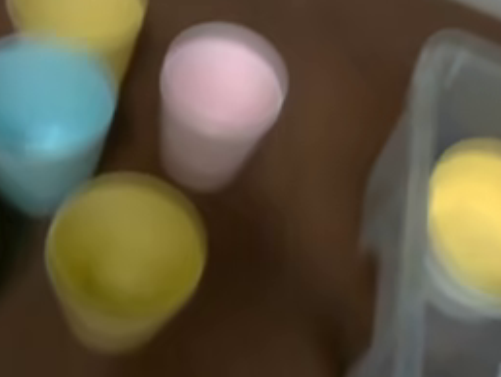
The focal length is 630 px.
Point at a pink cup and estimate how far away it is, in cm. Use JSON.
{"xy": [226, 74], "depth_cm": 42.2}
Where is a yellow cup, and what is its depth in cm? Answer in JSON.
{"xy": [127, 238], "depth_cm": 36.2}
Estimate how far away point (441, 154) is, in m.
0.48
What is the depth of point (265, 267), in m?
0.43
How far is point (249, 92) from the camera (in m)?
0.42
